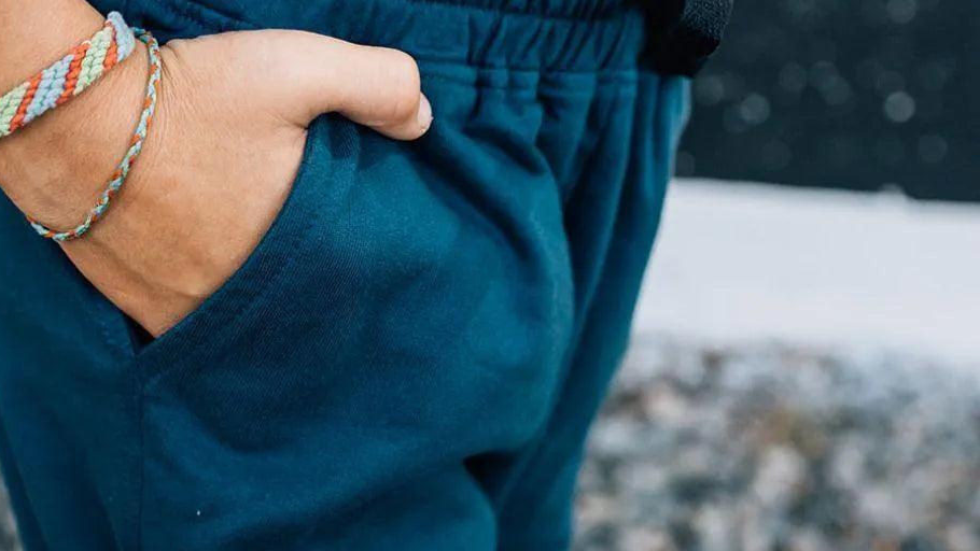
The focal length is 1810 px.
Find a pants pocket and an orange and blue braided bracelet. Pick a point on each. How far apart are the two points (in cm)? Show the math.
Pants pocket: at (254, 268), depth ≈ 46.9 cm
Orange and blue braided bracelet: at (127, 154), depth ≈ 46.6 cm
Offset in the image plane ≈ 4.4 cm
Depth offset = 46.9 - 46.6 = 0.3 cm
Distance = sqrt(offset in the image plane^2 + depth offset^2) = sqrt(4.4^2 + 0.3^2) = 4.4 cm
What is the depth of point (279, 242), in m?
0.469
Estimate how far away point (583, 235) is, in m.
0.566
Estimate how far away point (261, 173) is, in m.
0.473
